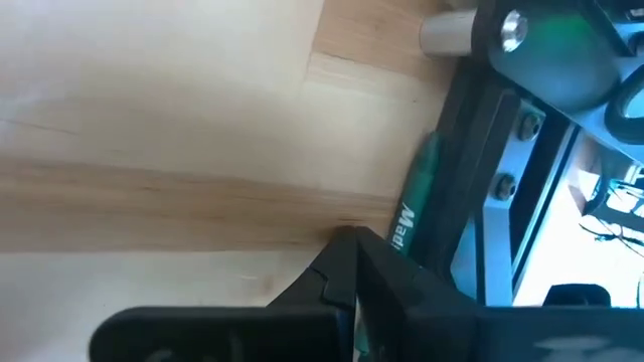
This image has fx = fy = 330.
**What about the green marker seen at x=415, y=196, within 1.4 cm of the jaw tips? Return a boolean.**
False

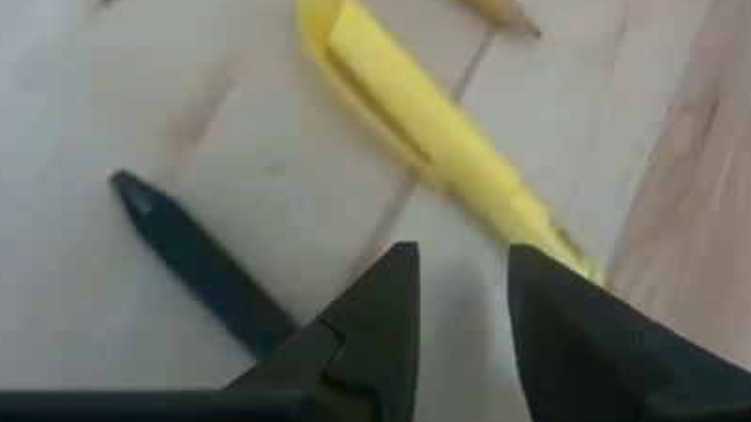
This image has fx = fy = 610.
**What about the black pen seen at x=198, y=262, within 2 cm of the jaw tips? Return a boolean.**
False

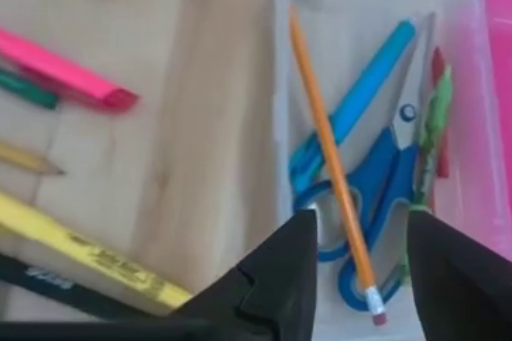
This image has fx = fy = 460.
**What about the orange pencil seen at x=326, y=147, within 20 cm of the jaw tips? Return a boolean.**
True

